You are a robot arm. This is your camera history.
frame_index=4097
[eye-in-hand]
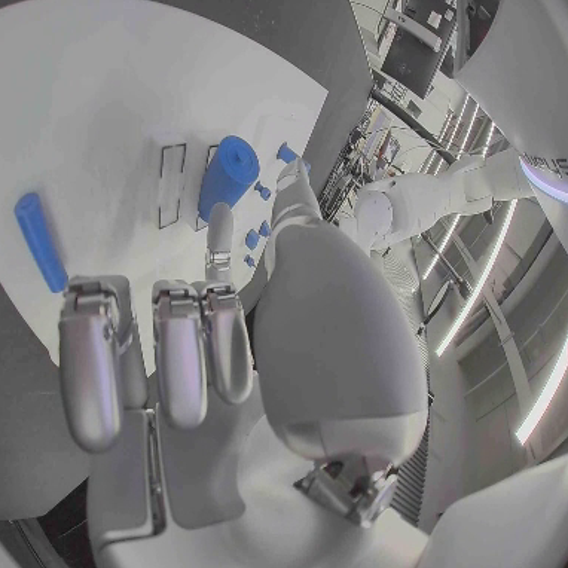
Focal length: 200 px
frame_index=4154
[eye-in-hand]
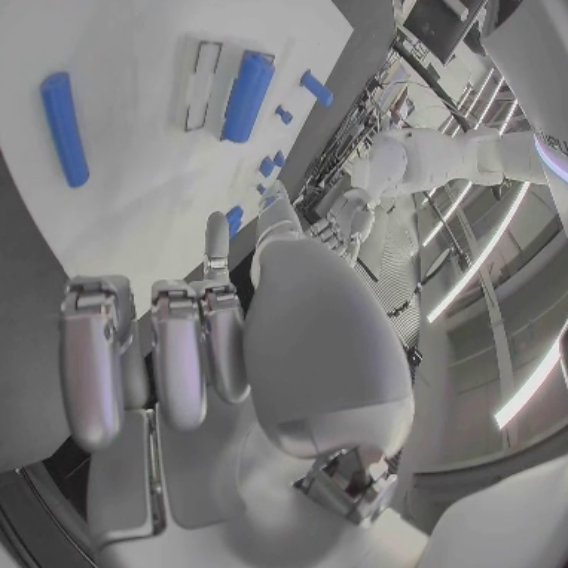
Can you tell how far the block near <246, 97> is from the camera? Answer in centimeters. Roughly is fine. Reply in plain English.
Somewhere near 13 cm.
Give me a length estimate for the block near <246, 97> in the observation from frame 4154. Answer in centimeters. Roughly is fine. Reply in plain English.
It measures roughly 6 cm.
